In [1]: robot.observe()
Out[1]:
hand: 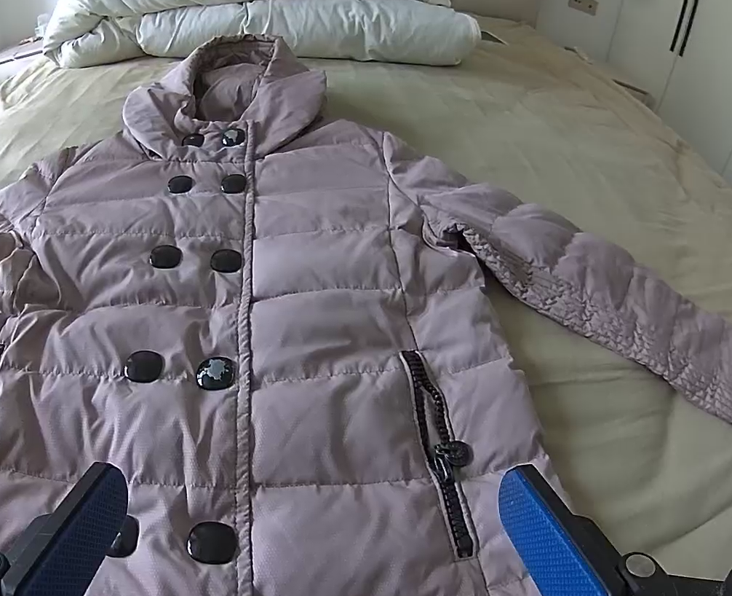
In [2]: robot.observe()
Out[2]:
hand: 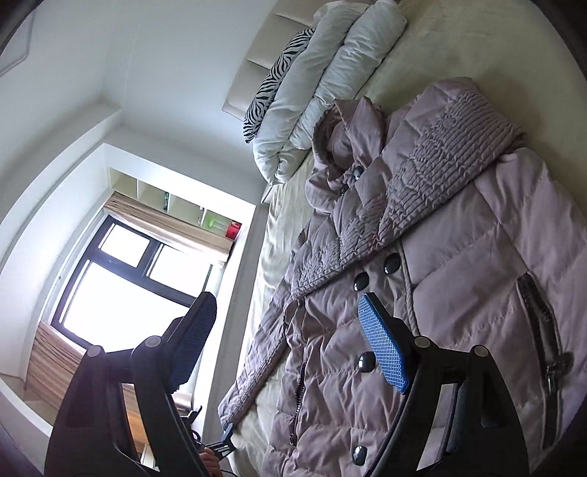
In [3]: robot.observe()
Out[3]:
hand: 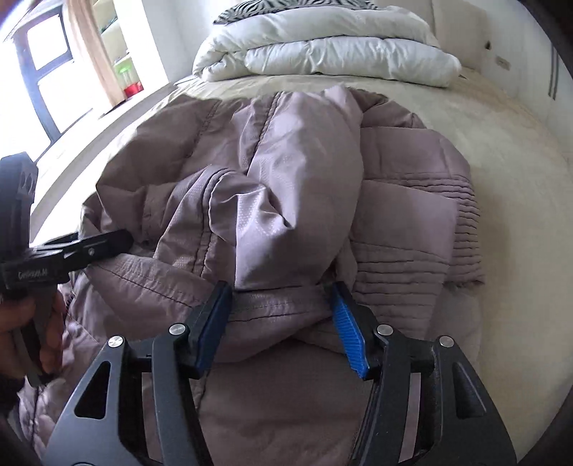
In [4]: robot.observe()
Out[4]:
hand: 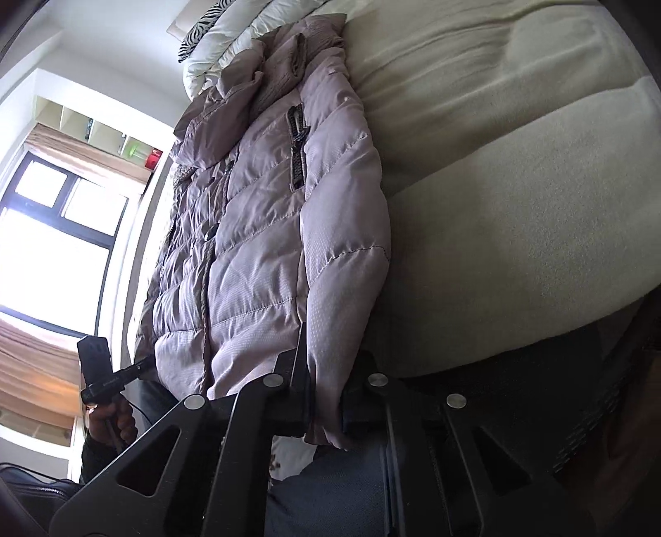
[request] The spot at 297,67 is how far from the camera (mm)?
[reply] 281 mm.
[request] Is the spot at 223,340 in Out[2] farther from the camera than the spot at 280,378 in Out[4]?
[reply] Yes.
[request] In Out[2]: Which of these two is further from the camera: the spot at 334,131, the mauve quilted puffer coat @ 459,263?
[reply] The spot at 334,131.
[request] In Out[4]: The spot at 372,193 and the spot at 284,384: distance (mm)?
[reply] 82 mm.
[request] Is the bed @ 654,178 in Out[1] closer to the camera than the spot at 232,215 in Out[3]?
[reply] No.
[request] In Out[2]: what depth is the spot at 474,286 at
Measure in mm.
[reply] 135 mm.
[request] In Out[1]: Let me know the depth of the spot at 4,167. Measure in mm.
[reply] 526 mm.
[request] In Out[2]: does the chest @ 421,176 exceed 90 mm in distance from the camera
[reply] Yes.
